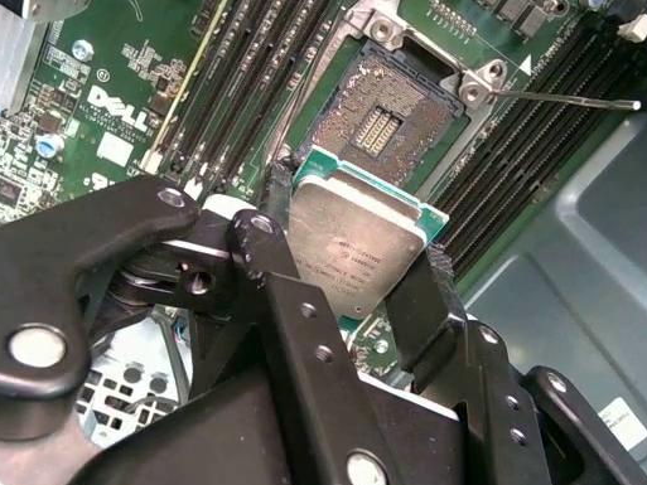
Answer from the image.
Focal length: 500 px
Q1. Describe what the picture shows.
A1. Black gripper fingers hold a silver-topped processor in front of an empty socket on a green motherboard, with rows of memory slots on both sides and a metal lever sticking out to the right.

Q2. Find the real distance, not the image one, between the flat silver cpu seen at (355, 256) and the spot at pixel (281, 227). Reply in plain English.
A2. Approximately 3.5 centimetres.

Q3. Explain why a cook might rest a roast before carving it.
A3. Resting a roast lets the juices settle so that less liquid runs out when it is sliced.

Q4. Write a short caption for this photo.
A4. A black robotic gripper holds a processor near an open socket on a green motherboard.

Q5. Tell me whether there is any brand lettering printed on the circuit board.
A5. Yes, the board has the Dell name printed on it in white.

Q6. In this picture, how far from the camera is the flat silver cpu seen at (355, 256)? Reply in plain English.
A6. The depth is 14.7 centimetres.

